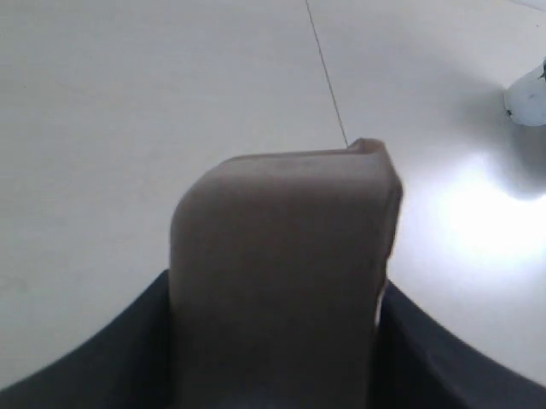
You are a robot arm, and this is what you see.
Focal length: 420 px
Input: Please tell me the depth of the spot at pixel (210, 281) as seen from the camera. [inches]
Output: 3.9 in.
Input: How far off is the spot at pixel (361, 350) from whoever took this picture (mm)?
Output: 96 mm.
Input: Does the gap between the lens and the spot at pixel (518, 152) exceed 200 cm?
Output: No.
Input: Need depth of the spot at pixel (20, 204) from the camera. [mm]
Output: 324 mm.
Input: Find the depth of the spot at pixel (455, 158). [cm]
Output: 58.1 cm.
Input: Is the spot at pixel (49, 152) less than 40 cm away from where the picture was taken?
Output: Yes.
